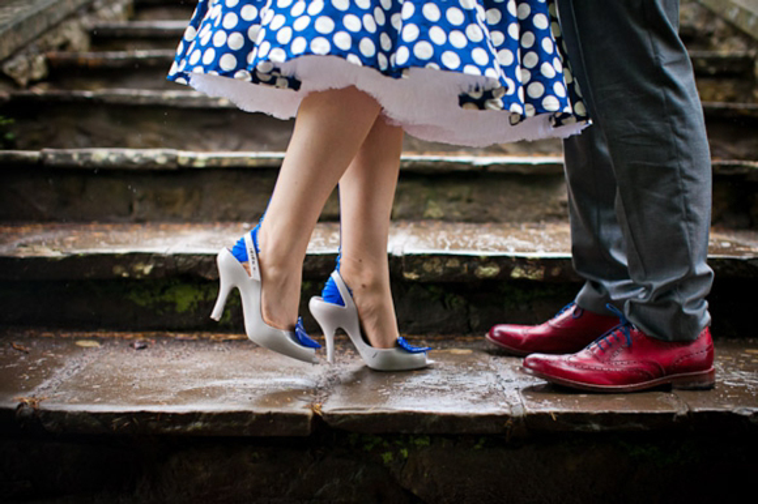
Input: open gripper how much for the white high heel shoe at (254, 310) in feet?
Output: 0.2 ft
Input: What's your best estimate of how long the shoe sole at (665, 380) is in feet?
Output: 1.0 ft
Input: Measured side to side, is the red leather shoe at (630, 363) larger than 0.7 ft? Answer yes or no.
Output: no
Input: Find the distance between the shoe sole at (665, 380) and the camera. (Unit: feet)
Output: 4.6 ft
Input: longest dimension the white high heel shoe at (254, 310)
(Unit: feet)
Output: 0.7 ft
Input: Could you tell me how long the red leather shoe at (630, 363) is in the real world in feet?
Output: 0.9 ft
